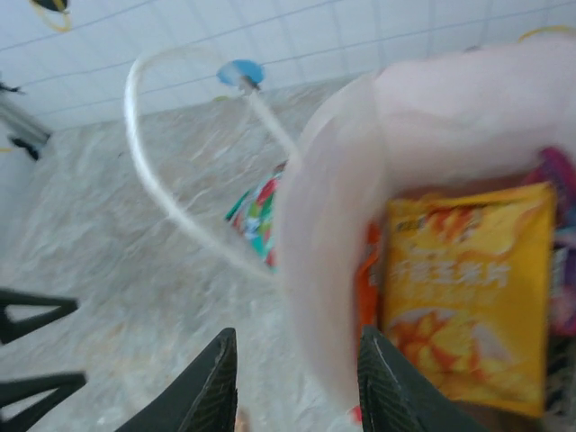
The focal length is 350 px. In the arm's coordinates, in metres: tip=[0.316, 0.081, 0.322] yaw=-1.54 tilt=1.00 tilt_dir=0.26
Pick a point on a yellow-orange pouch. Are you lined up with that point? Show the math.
Yellow-orange pouch: at (468, 297)
Spot straight below the gripper: (402, 392)
Offset right in the picture ≈ 0.064 m
Offset up in the picture ≈ 0.050 m
Picture right, in the arm's axes = (cos(yaw), sin(yaw)) = (cos(-1.54), sin(-1.54)) = (0.031, -1.000)
Picture up, in the arm's axes = (-sin(yaw), cos(yaw)) = (1.000, 0.031)
Move = offset right * picture right + offset up * picture up = 0.064 * (0.031, -1.000) + 0.050 * (1.000, 0.031) = (0.052, -0.062) m
Goal = tip + move = (0.316, 0.081) + (0.052, -0.062) = (0.368, 0.019) m
Length of the move = sqrt(0.052^2 + (-0.062)^2) = 0.081 m
Lined up (within 0.02 m)? 0.081 >= 0.02, so no
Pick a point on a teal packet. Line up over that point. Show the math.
Teal packet: at (261, 216)
Spot straight below the gripper: (402, 392)
Offset right in the picture ≈ -0.148 m
Offset up in the picture ≈ 0.213 m
Picture right, in the arm's axes = (cos(yaw), sin(yaw)) = (cos(-1.54), sin(-1.54)) = (0.031, -1.000)
Picture up, in the arm's axes = (-sin(yaw), cos(yaw)) = (1.000, 0.031)
Move = offset right * picture right + offset up * picture up = -0.148 * (0.031, -1.000) + 0.213 * (1.000, 0.031) = (0.208, 0.155) m
Goal = tip + move = (0.316, 0.081) + (0.208, 0.155) = (0.524, 0.236) m
Length of the move = sqrt(0.208^2 + 0.155^2) = 0.259 m
Lined up already (within 0.02 m)? 0.259 >= 0.02, so no
